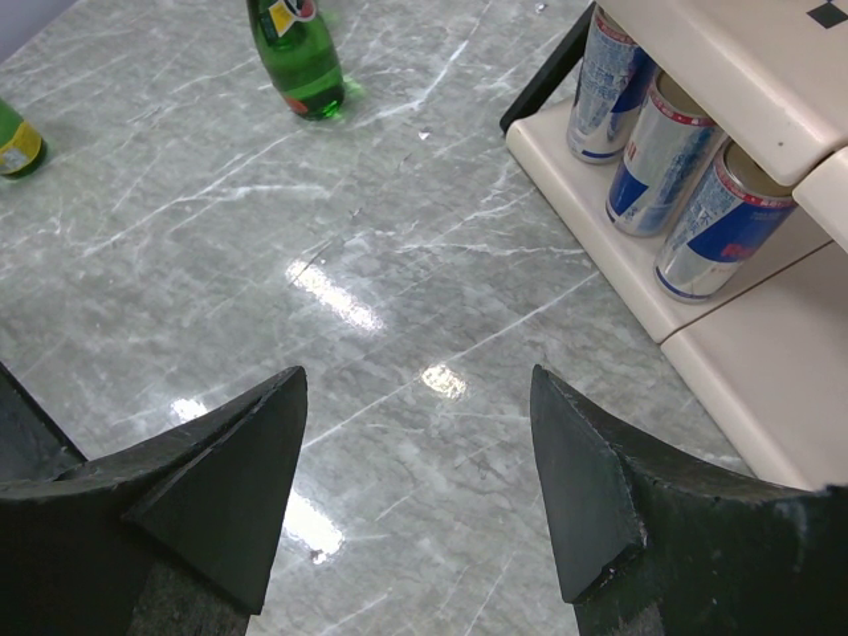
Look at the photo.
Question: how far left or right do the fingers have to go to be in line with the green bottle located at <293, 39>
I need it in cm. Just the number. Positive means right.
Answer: -11.8

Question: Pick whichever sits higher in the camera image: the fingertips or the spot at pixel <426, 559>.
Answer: The fingertips

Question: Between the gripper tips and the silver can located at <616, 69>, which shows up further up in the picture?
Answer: The silver can located at <616, 69>

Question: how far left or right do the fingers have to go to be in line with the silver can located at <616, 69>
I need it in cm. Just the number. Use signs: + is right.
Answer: +12.8

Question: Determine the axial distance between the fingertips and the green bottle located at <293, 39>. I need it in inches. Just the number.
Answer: 15.1

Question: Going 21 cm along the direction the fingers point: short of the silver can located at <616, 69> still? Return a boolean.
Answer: True

